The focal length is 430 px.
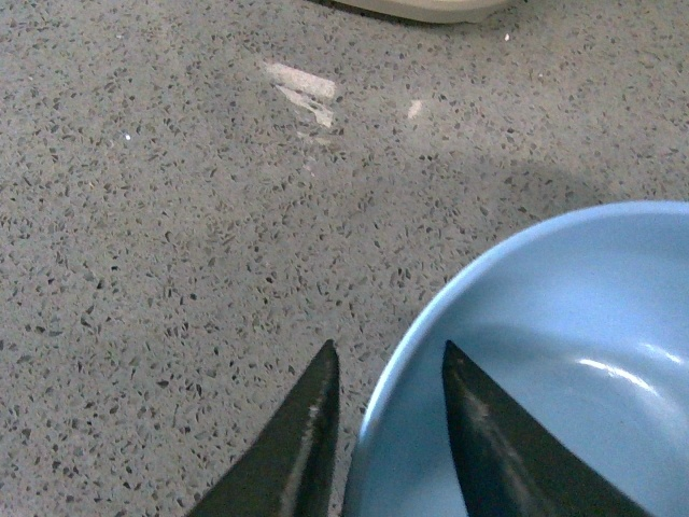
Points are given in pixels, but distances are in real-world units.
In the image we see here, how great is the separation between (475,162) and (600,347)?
7.7 centimetres

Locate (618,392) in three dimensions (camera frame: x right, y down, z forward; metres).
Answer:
(0.080, 0.037, 0.125)

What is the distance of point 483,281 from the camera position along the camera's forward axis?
0.303 feet

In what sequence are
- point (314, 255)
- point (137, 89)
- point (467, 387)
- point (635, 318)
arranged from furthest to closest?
point (137, 89)
point (314, 255)
point (635, 318)
point (467, 387)

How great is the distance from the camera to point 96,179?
0.156 m

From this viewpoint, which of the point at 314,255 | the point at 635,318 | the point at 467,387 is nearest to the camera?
the point at 467,387

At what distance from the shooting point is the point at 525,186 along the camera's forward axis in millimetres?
157

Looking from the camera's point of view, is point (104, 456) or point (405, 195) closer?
point (104, 456)

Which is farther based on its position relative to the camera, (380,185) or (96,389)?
(380,185)

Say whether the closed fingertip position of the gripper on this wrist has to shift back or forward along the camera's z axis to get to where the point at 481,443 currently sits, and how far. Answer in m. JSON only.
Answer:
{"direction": "back", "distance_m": 0.027}

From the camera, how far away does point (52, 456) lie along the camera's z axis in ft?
0.415

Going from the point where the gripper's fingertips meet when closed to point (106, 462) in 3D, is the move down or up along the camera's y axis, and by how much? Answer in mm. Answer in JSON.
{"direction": "down", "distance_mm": 37}

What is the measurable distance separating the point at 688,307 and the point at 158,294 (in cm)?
15.4

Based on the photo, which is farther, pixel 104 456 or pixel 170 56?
pixel 170 56

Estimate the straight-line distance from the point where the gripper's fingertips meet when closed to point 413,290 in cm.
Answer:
4.7

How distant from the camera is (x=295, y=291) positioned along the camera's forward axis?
0.469ft

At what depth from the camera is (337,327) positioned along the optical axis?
0.139 m

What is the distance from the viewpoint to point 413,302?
0.468 ft

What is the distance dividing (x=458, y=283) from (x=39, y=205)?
150 millimetres

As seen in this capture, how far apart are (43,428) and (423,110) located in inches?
6.62

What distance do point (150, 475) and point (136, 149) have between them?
113 mm

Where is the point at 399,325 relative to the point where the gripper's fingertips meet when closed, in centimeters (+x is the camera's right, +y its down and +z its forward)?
(0.9, -0.2, 3.8)

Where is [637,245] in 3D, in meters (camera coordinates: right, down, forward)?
(0.066, -0.005, 0.096)

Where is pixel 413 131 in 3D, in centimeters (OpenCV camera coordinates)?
(2.7, -5.1, 16.4)

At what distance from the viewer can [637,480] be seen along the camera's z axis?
12.3 centimetres

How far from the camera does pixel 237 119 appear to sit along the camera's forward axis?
164 mm

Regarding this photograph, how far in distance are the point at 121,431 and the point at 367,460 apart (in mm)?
89
